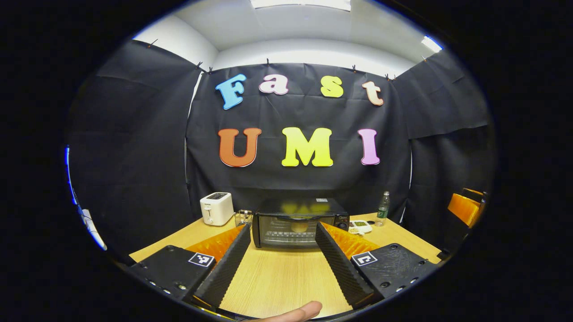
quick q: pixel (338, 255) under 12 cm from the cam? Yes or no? yes
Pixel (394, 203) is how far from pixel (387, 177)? 243 mm
